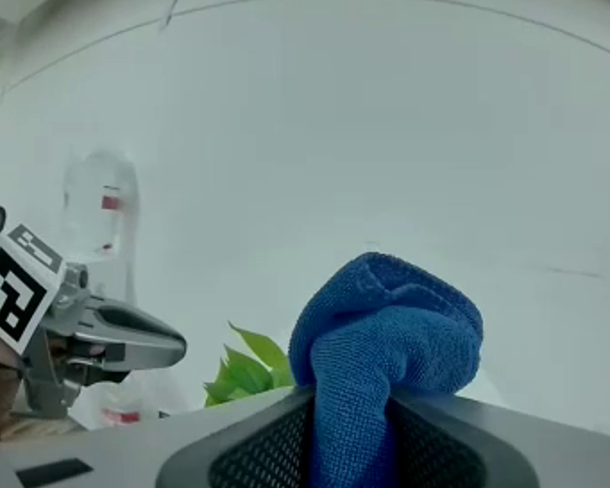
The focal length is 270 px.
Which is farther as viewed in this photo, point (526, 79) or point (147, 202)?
point (147, 202)

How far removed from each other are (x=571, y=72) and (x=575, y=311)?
0.958m

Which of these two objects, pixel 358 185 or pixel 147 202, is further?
pixel 147 202

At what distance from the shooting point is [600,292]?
2.045 ft

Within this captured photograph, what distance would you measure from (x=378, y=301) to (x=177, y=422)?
0.077 meters

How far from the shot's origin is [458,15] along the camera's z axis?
30.71 inches

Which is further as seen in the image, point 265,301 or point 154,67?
point 154,67

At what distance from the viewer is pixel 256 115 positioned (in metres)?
1.058

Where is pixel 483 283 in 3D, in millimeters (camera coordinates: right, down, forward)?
(606, 138, 788)

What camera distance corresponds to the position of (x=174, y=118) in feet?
3.932

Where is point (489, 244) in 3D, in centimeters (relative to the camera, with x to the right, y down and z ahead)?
(62.2, -0.1, 78.1)

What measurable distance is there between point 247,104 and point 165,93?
51.1cm

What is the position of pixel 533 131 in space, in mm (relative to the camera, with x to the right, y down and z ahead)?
(801, -419, 709)

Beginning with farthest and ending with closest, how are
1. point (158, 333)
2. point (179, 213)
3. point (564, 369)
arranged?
1. point (179, 213)
2. point (564, 369)
3. point (158, 333)

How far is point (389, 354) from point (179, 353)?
0.848 ft

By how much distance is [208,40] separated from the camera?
1.146 meters

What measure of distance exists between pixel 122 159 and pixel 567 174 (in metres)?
1.927

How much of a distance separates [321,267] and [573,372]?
3.554ft

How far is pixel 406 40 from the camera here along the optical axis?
33.75 inches

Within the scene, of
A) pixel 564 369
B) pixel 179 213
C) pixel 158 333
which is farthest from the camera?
pixel 179 213

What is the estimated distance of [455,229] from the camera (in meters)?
0.822

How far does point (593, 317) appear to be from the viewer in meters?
0.633

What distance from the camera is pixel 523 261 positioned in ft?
2.423
